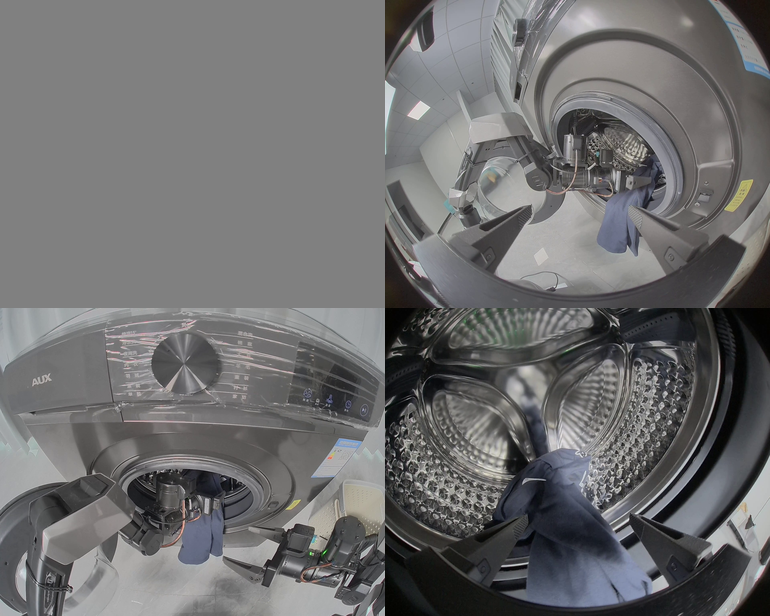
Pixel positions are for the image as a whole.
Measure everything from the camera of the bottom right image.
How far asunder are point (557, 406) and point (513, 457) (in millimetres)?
161

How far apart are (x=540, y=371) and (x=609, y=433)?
247mm

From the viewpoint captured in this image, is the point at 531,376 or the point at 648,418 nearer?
the point at 531,376

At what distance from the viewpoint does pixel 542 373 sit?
0.149 metres

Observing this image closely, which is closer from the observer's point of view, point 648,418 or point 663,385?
point 663,385

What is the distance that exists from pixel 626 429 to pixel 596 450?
107 millimetres

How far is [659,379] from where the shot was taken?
15.8cm

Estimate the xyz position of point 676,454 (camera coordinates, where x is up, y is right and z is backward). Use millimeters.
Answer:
(10, 128, -111)

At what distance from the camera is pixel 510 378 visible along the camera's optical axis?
0.448ft

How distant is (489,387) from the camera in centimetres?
13.2

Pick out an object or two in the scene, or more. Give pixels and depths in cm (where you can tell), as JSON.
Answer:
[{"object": "drum", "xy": [480, 413], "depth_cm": 15.6}, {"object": "garment", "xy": [564, 501]}]

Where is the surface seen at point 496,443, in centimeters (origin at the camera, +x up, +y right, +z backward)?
(4.2, -18.1, -20.5)

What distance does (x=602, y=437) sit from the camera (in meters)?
0.331

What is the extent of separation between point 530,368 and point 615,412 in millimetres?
252

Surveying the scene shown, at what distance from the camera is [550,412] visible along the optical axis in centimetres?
19.9

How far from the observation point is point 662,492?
0.337 ft

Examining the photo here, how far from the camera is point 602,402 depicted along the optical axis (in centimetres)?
27.1

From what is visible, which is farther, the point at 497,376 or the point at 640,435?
the point at 640,435
